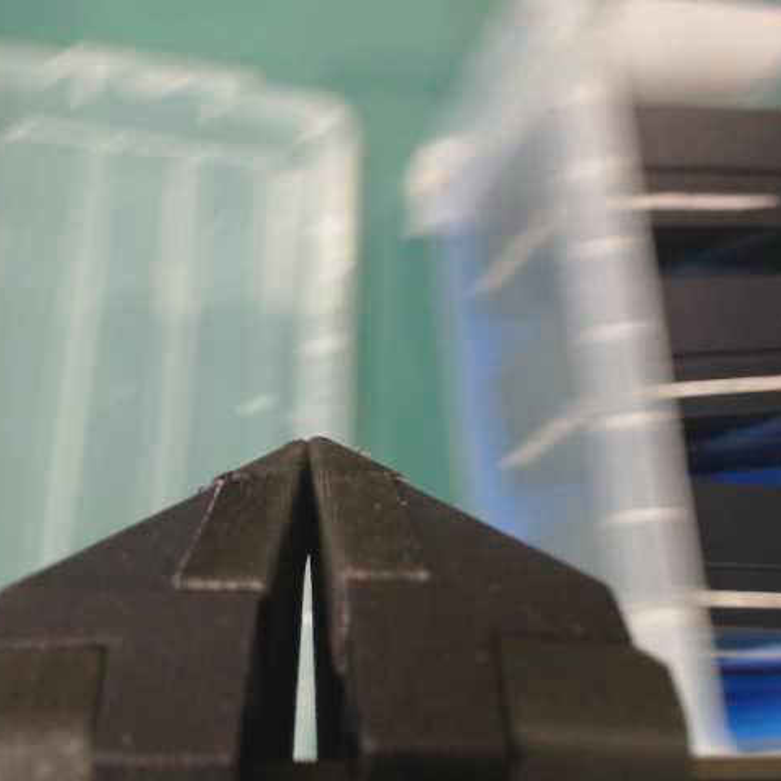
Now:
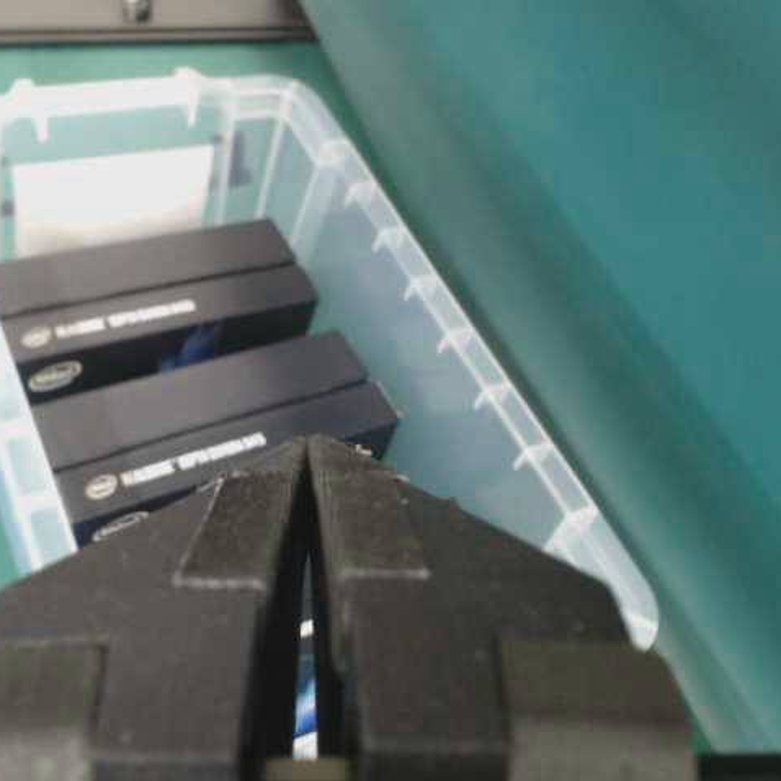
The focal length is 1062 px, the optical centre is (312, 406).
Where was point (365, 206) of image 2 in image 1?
out of view
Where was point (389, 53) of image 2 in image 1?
out of view
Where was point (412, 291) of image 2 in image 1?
out of view
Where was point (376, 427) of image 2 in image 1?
out of view
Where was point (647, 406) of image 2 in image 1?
out of view
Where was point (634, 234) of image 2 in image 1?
out of view
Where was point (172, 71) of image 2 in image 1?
out of view
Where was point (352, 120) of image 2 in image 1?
out of view
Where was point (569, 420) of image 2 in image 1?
out of view
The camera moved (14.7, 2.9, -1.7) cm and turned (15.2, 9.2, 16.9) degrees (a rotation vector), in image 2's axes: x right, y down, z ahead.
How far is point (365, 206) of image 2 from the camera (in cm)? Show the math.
In image 1: out of view, so can't triangulate
Depth by eye: about 47.7 cm
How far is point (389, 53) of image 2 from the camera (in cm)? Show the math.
In image 1: out of view, so can't triangulate
Depth by eye: about 75.9 cm
